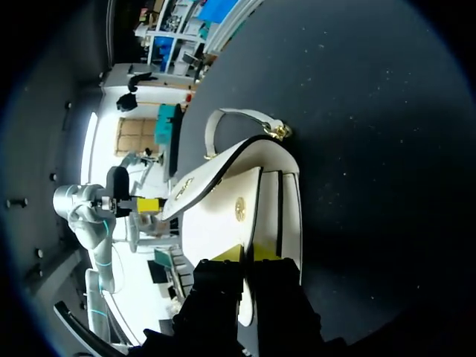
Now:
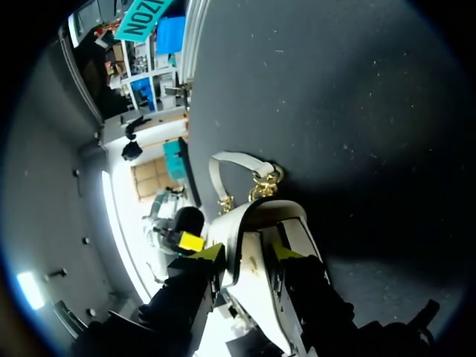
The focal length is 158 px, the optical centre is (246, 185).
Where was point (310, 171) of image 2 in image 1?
[315, 134]
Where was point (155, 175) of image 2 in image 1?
[139, 134]
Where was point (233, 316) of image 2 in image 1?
[171, 297]
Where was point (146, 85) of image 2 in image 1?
[168, 44]
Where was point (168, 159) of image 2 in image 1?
[159, 120]
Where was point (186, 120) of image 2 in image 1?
[189, 92]
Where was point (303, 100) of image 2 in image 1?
[326, 82]
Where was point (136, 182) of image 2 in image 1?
[119, 134]
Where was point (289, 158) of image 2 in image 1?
[300, 121]
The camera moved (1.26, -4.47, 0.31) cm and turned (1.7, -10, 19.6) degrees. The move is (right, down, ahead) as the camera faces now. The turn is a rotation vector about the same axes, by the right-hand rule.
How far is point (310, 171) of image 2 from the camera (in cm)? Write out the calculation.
In image 1: (315, 134)
Lens distortion: too large to triangulate
Depth ≈ 9.5 cm
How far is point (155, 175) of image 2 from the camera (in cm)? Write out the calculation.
In image 1: (139, 134)
Lens distortion: too large to triangulate
Depth ≈ 289.6 cm
